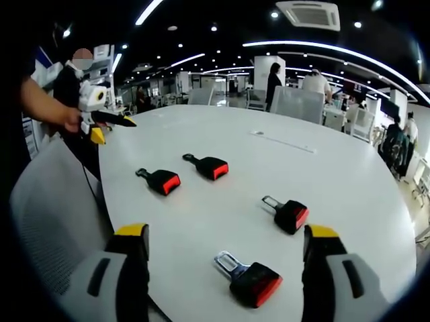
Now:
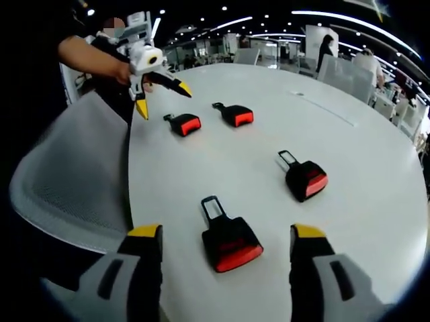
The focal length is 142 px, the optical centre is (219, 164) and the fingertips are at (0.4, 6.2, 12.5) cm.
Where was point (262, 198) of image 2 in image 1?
[261, 241]
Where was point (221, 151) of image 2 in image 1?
[209, 207]
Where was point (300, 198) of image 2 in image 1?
[291, 232]
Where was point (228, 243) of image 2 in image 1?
[258, 284]
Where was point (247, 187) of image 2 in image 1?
[246, 235]
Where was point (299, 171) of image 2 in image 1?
[286, 211]
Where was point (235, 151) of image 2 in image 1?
[222, 205]
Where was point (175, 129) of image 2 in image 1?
[154, 187]
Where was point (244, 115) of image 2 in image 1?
[220, 167]
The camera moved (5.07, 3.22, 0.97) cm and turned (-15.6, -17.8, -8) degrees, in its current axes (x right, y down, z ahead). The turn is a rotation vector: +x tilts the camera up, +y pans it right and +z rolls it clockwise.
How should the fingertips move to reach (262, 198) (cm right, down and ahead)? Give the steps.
Same point in image 1: (261, 241)
Lens distortion: significant, but it mostly cancels in the depth
Without the rotation = (261, 241) rotated by (15.6, 17.8, 8) degrees = (298, 211)
Parallax in x = 298 - 262 = 36 px
Pixels from centre = 298 - 219 = 79 px
Depth = (focal length · move right - pixels from centre · move ahead) / parallax = (142 · 5.07 - 79 · 0.97) / 36 = (719.94 - 76.63) / 36 = 643.31 / 36 = 17.9 cm
Right of the camera ≈ 5.7 cm
Down from the camera ≈ 4.5 cm
From the fingertips = (right, down, depth) - fingertips = (5.7, 4.5, 17.9) - (0.4, 6.2, 12.5) = (5.3, -1.7, 5.4) cm
Between the fingers? no
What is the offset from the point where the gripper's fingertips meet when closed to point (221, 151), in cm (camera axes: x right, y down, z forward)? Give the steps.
Same point in image 1: (209, 207)
Lens distortion: small
Without the rotation = (209, 207) rotated by (15.6, 17.8, 8) degrees = (250, 169)
Parallax in x = 250 - 221 = 29 px
Pixels from centre = 250 - 219 = 31 px
Depth = (focal length · move right - pixels from centre · move ahead) / parallax = (142 · 5.07 - 31 · 0.97) / 29 = (719.94 - 30.07) / 29 = 689.87 / 29 = 23.8 cm
Right of the camera = (x - centre x) · depth / focal length = (221 - 219) · 23.8 / 142 = 0.3 cm
Down from the camera = (y - centre y) · depth / focal length = (151 - 164) · 23.8 / 142 = -2.2 cm
From the fingertips = (right, down, depth) - fingertips = (0.3, -2.2, 23.8) - (0.4, 6.2, 12.5) = (-0.1, -8.4, 11.3) cm
Between the fingers? no
